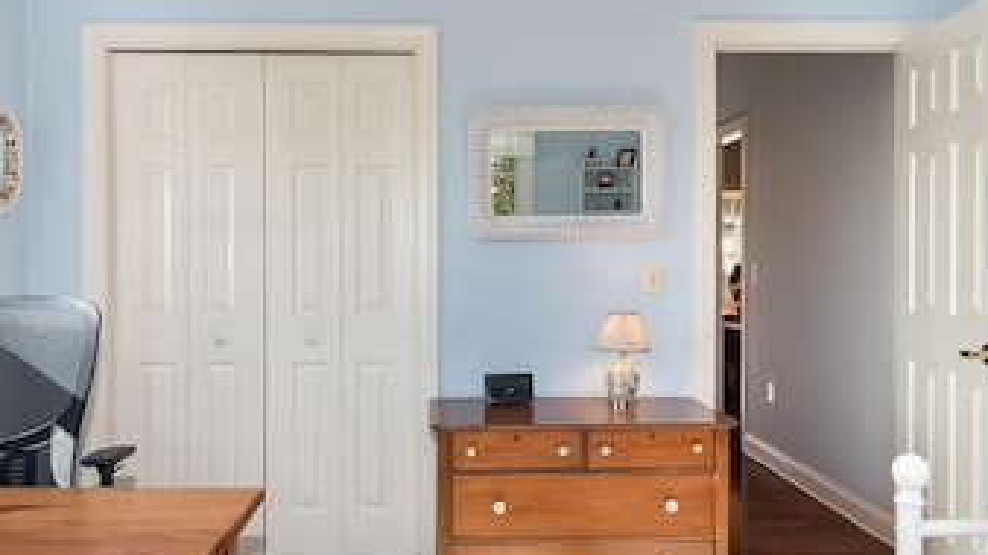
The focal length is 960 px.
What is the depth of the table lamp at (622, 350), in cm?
330.7
